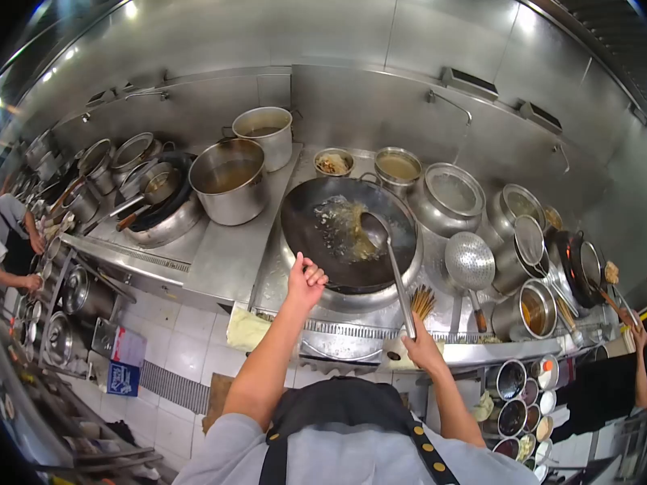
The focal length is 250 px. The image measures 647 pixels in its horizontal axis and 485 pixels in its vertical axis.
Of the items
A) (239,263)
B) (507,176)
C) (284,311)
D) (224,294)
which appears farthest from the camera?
(507,176)

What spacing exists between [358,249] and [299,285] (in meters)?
0.344

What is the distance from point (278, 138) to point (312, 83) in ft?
1.421

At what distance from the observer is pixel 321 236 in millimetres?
844

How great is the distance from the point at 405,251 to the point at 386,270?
8.5 centimetres

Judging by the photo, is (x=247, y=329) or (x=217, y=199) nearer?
(x=247, y=329)

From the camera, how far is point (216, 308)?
1592mm

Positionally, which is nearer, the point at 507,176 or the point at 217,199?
the point at 217,199

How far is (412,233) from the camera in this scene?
85.4 cm

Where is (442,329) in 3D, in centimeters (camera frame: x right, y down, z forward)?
(44.2, 33.0, 81.4)

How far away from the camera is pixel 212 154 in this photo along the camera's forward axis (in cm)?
89.1

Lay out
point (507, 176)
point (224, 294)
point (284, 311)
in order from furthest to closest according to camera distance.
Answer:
1. point (507, 176)
2. point (224, 294)
3. point (284, 311)

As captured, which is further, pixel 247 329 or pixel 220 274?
pixel 220 274

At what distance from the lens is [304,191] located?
816mm

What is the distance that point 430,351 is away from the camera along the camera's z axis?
0.459m

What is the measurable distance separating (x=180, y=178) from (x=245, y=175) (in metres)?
0.348

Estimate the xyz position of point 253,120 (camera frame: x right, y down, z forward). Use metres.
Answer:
(-0.366, -0.620, 1.122)

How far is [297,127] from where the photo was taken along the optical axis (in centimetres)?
133.2

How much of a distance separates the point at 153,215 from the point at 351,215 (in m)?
0.889

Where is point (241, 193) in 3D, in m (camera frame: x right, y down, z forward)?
(-0.307, -0.184, 0.882)

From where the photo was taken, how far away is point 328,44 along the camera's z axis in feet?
3.160

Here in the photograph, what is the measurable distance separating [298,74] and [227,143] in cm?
59.7

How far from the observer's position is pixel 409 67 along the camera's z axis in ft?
3.021
